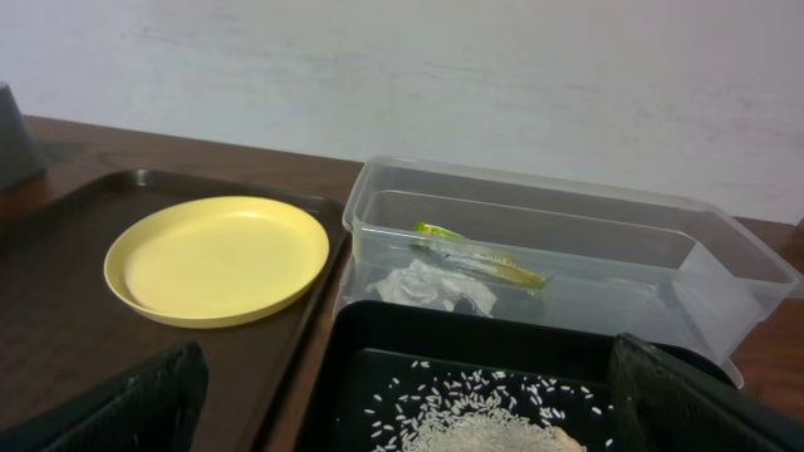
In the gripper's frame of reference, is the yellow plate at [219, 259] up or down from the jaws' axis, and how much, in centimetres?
11.5 cm down

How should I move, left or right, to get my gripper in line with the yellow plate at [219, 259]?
left

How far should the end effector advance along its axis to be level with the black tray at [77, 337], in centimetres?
15.8 cm

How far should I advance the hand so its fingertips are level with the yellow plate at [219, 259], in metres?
0.257 m

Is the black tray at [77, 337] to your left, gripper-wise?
yes

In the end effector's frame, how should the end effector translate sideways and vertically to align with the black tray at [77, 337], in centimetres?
23.3 cm left / 12.4 cm down

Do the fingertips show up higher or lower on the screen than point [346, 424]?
higher

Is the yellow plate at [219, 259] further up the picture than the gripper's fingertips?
yes

